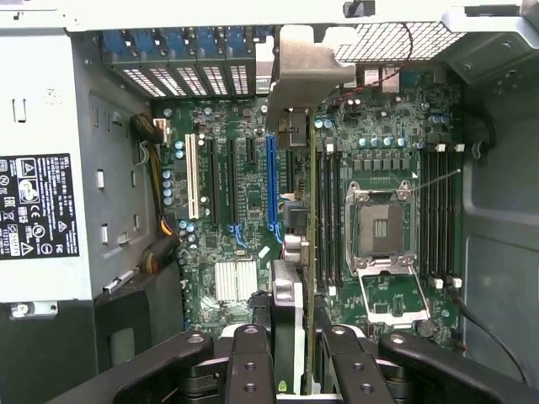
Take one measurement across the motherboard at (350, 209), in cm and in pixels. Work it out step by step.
Physical span ≈ 31.7 cm
Endpoints: (165, 209), (460, 209)
Span in the image = 460 - 165 = 295 px
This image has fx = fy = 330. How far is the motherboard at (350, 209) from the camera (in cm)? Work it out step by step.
Distance from the camera = focal length * physical span / span in the image = 330 * 31.7 / 295 = 35.5 cm
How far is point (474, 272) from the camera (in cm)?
34.4
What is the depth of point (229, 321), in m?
0.36
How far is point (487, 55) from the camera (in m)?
0.26
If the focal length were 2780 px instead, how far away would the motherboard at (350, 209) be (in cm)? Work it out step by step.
Distance from the camera = focal length * physical span / span in the image = 2780 * 31.7 / 295 = 298.7 cm
